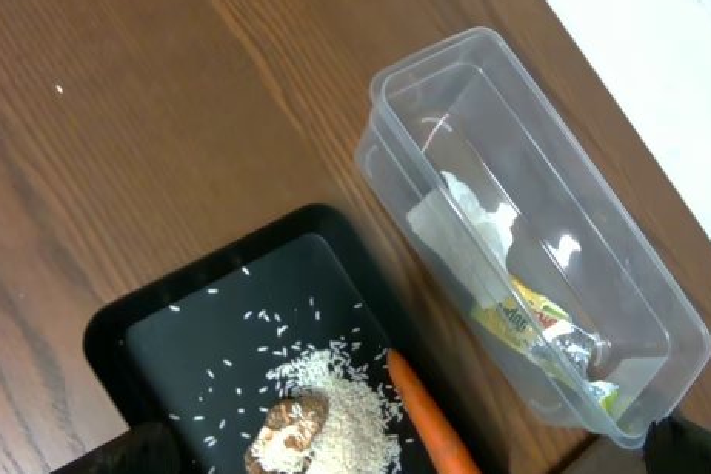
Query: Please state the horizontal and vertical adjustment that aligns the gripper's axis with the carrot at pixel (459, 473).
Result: Right: 34 mm, down: 225 mm.
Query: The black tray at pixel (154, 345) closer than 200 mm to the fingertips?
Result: No.
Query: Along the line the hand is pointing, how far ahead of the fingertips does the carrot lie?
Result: 193 mm.
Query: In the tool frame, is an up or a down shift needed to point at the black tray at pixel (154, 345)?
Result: Down.
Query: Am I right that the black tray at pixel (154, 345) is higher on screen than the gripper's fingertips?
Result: Yes.
